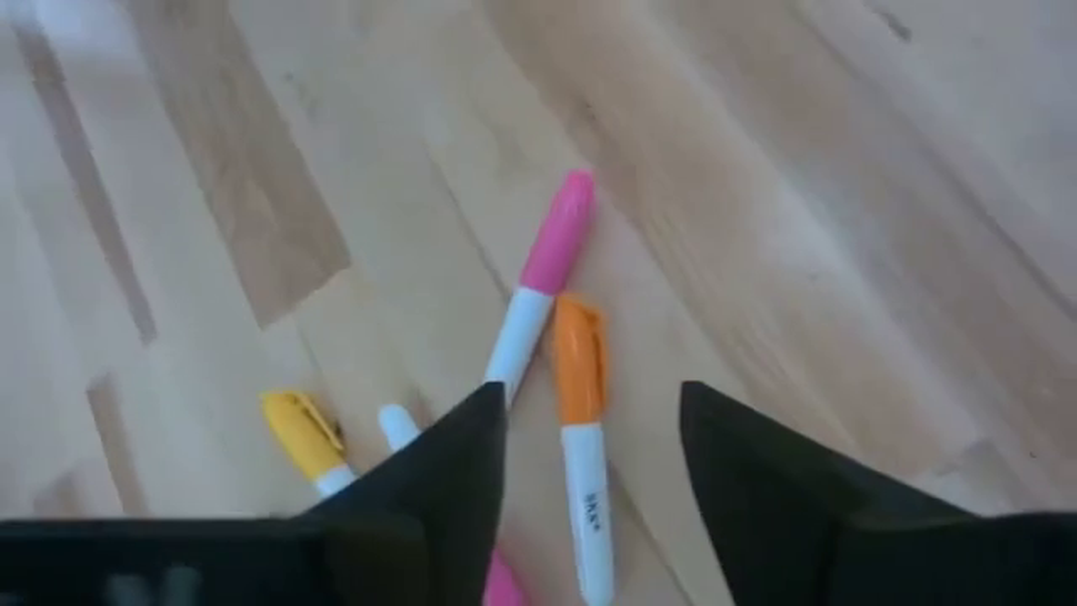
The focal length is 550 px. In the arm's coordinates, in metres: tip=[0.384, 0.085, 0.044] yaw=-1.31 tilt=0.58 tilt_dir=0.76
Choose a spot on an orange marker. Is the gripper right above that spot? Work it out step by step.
Orange marker: pixel (579, 440)
Where the gripper would land: (631, 394)
Offset right in the image ≈ -0.014 m
Offset up in the image ≈ -0.013 m
Image right, in the arm's axes = (cos(yaw), sin(yaw)) = (cos(-1.31), sin(-1.31)) = (0.258, -0.966)
Image up, in the arm's axes = (-sin(yaw), cos(yaw)) = (0.966, 0.258)
Move = offset right × image right + offset up × image up = -0.014 × (0.258, -0.966) + (-0.013) × (0.966, 0.258) = (-0.016, 0.010) m
Target = tip + move = (0.384, 0.085) + (-0.016, 0.010) = (0.368, 0.095) m
Length of the move = √((-0.016)² + 0.010²) = 0.019 m
Lined up (within 0.02 m)? 0.019 < 0.02, so yes
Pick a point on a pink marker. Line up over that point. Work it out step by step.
Pink marker: pixel (539, 276)
Where the gripper would land: (631, 394)
Offset right in the image ≈ -0.025 m
Offset up in the image ≈ 0.035 m
Image right, in the arm's axes = (cos(yaw), sin(yaw)) = (cos(-1.31), sin(-1.31)) = (0.258, -0.966)
Image up, in the arm's axes = (-sin(yaw), cos(yaw)) = (0.966, 0.258)
Move = offset right × image right + offset up × image up = -0.025 × (0.258, -0.966) + 0.035 × (0.966, 0.258) = (0.027, 0.033) m
Target = tip + move = (0.384, 0.085) + (0.027, 0.033) = (0.411, 0.118) m
Length of the move = √(0.027² + 0.033²) = 0.043 m
Already lined up (within 0.02 m)? 0.043 ≥ 0.02, so no
